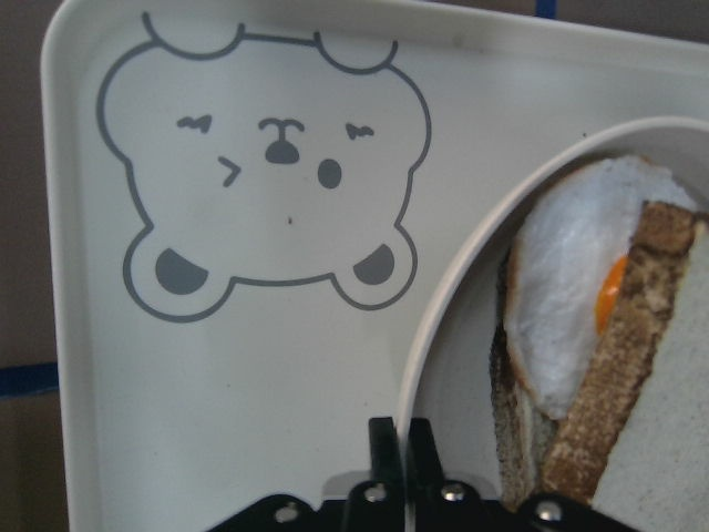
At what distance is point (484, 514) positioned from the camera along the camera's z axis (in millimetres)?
107

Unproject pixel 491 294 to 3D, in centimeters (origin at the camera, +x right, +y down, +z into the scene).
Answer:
(4.7, 0.9, 18.0)

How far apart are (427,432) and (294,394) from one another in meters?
0.064

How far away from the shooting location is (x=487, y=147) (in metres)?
0.205

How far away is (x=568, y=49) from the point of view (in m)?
0.208

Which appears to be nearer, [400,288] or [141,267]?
[141,267]

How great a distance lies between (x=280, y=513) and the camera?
10.4 centimetres

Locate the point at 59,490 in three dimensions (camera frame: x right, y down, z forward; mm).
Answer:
(-100, 74, 171)

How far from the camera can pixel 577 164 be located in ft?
0.565

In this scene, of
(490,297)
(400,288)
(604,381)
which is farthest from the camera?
(400,288)

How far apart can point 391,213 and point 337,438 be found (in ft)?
0.296

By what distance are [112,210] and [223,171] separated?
3.9cm

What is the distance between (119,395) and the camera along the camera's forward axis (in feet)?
0.574

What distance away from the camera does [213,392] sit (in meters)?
0.184

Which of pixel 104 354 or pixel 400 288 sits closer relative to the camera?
pixel 104 354

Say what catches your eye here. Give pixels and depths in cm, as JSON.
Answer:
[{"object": "fried egg", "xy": [565, 299], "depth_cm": 16.0}]

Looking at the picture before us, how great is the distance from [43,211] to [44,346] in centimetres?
4.4

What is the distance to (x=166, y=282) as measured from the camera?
0.178 metres
